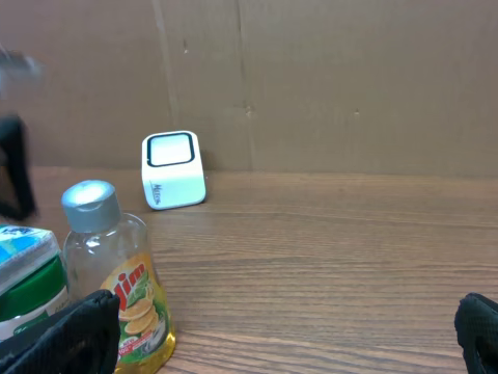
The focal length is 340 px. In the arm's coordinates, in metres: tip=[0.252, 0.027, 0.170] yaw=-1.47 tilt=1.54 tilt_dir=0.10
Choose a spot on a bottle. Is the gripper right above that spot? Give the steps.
Bottle: pixel (107, 256)
Going straight down, the gripper lands: below the picture
Gap right in the picture ≈ -0.131 m
Gap up in the picture ≈ 0.111 m
Picture right, in the arm's axes = (cos(yaw), sin(yaw)) = (cos(-1.47), sin(-1.47)) = (0.101, -0.995)
Picture up, in the arm's axes = (-sin(yaw), cos(yaw)) = (0.995, 0.101)
Move = gap right * picture right + gap up * picture up = -0.131 * (0.101, -0.995) + 0.111 * (0.995, 0.101) = (0.097, 0.142) m
Goal = tip + move = (0.252, 0.027) + (0.097, 0.142) = (0.349, 0.169) m
Length of the move = sqrt(0.097^2 + 0.142^2) = 0.172 m
Lined up (within 0.02 m)? 0.172 >= 0.02, so no
